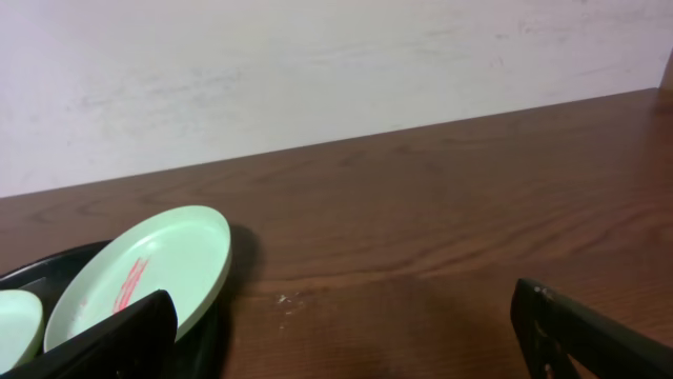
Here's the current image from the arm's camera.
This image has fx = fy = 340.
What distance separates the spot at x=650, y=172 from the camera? 40.0 cm.
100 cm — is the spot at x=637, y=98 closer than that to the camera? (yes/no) Yes.
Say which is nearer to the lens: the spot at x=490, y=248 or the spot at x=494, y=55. The spot at x=490, y=248.
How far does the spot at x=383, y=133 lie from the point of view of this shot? 61.6 cm.
